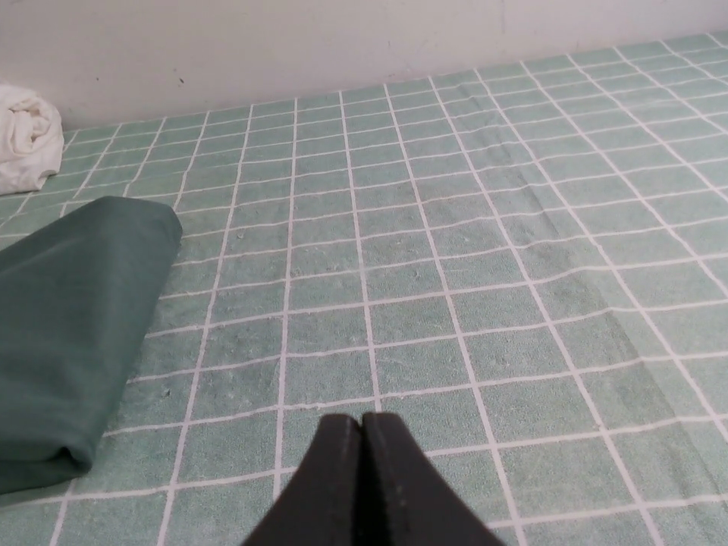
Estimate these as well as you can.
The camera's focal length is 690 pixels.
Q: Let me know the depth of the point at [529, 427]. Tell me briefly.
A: It's roughly 0.309 meters from the lens.
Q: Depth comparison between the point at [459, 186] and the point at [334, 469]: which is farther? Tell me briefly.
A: The point at [459, 186] is deeper.
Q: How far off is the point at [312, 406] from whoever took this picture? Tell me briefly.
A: Close to 0.338 meters.
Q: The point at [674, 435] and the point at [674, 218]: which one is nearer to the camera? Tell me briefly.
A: The point at [674, 435] is closer.
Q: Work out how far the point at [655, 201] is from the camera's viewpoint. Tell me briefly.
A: Looks like 0.467 meters.
